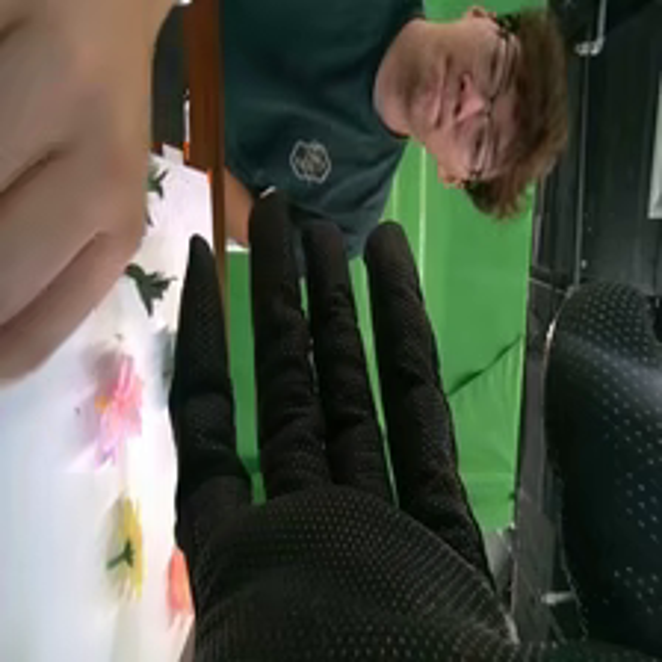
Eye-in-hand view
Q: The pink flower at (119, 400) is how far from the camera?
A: 24.9 centimetres
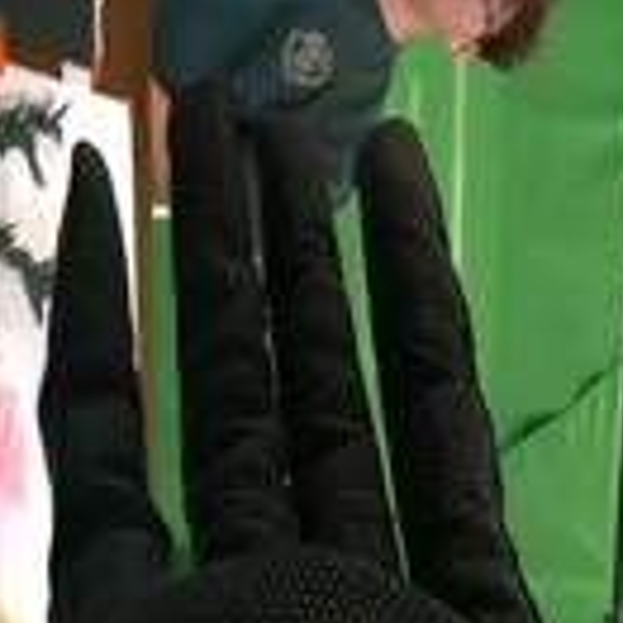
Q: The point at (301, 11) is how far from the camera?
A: 86.2 centimetres
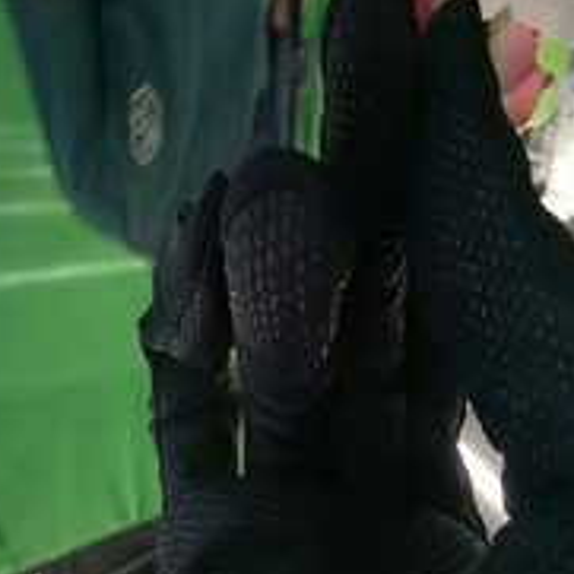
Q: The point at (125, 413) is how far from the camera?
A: 129.7 centimetres
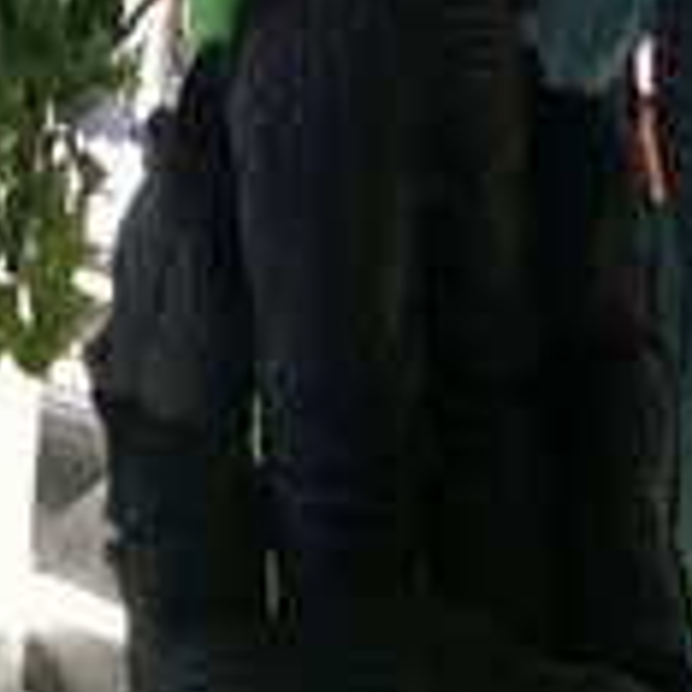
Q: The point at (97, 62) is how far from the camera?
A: 275.8 centimetres
